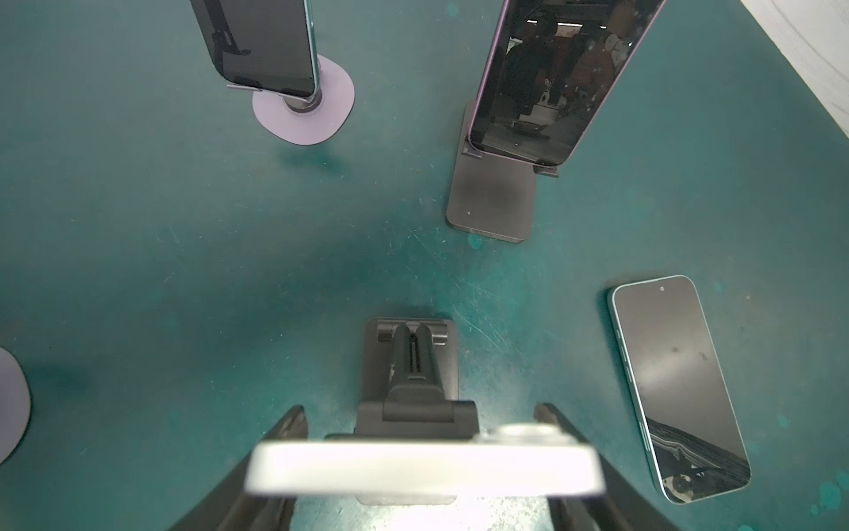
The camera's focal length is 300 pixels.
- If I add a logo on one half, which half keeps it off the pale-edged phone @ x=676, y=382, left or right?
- left
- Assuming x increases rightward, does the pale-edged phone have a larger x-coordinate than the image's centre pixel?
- yes
